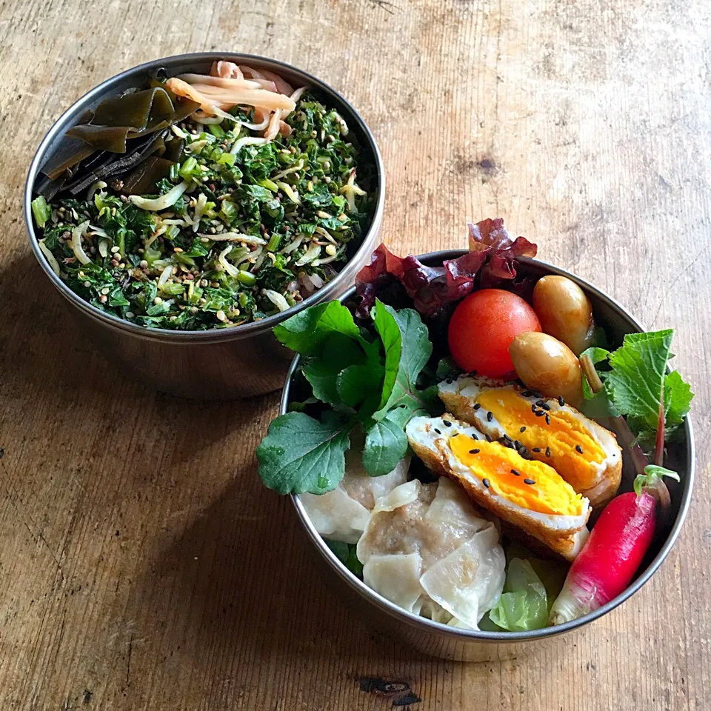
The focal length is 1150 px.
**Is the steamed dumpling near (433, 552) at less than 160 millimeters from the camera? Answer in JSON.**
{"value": false}

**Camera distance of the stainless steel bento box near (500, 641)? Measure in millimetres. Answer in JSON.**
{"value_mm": 337}

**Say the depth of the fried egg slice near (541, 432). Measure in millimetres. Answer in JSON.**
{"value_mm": 364}

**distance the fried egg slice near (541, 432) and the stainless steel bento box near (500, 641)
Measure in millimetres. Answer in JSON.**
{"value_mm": 67}

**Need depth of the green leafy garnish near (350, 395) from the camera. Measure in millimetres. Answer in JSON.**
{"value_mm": 360}

